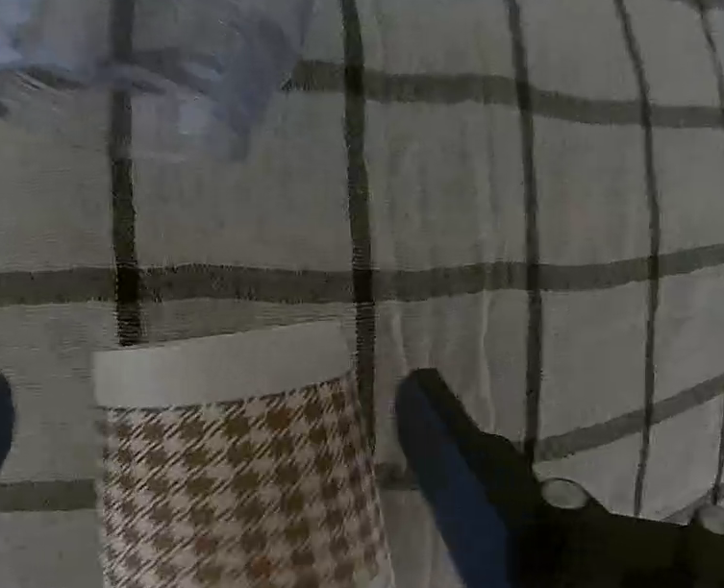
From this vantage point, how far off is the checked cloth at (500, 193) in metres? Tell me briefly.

Maybe 0.17 m.

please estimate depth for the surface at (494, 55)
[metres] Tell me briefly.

About 0.16 m from the camera.

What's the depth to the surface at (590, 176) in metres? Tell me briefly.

About 0.18 m from the camera.

